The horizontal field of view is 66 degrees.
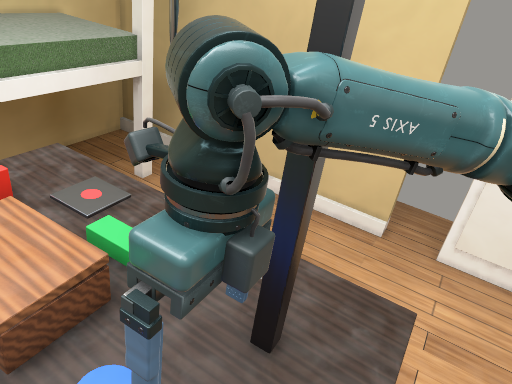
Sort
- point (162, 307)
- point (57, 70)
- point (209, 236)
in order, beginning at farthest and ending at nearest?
point (57, 70) > point (162, 307) > point (209, 236)

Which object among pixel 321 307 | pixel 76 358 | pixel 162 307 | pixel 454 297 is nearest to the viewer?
pixel 76 358

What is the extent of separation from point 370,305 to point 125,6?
2617mm

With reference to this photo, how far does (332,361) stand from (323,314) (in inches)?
3.02

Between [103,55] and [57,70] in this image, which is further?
[103,55]

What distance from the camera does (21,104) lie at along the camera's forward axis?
2.266 meters

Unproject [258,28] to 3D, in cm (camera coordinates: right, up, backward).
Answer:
(1.4, 89.1, -215.4)

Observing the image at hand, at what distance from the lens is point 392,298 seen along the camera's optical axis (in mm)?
1790

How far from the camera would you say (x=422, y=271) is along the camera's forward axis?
1.993 meters

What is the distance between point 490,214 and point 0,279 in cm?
198.2

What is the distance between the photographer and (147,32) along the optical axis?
2.017 m

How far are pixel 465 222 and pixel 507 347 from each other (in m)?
0.582

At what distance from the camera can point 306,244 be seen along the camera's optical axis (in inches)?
80.85

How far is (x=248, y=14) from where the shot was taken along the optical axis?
2.154 m

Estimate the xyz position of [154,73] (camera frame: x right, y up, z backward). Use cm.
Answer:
(-68.2, 79.6, -265.4)

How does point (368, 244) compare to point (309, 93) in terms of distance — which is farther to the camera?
point (368, 244)

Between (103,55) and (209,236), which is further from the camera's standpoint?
(103,55)

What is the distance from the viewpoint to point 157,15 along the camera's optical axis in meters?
2.466

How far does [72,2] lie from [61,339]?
2.392 m

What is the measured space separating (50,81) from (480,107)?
1775 mm

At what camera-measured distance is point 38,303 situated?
422mm

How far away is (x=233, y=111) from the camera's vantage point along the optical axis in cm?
19.3

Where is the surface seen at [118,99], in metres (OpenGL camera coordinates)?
(-0.999, 0.672, -2.869)
